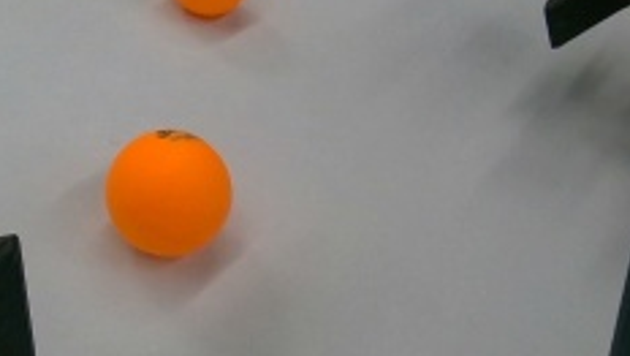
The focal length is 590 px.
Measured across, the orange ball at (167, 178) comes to 4 cm.
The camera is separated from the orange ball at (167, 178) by 17 cm.
